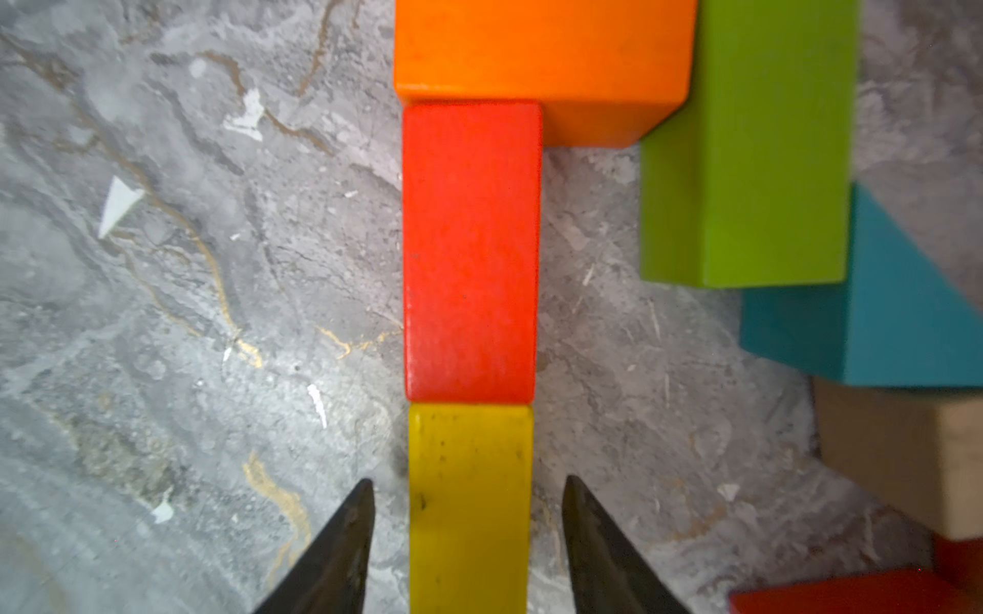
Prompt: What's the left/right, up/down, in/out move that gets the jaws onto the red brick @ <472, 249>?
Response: Left 0.001 m, up 0.064 m, forward 0.008 m.

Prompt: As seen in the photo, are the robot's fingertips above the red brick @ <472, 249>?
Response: No.

